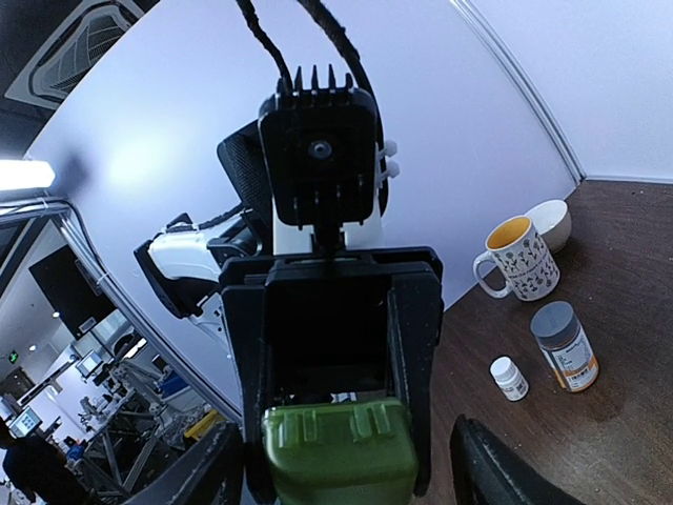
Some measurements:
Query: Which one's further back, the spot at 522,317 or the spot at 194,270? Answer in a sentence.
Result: As for the spot at 522,317 and the spot at 194,270, the farther away is the spot at 522,317.
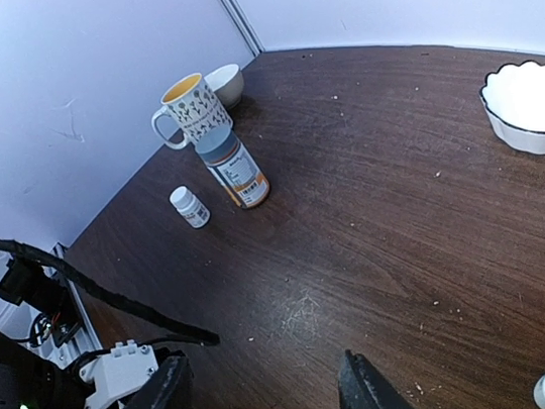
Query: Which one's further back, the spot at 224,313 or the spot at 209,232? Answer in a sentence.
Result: As for the spot at 224,313 and the spot at 209,232, the farther away is the spot at 209,232.
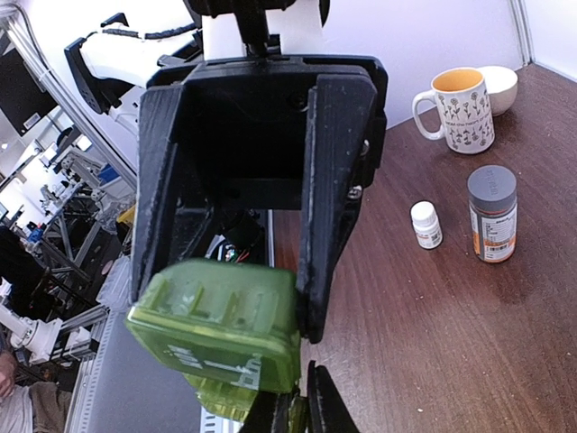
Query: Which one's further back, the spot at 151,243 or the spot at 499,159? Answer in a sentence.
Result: As for the spot at 151,243 and the spot at 499,159, the farther away is the spot at 499,159.
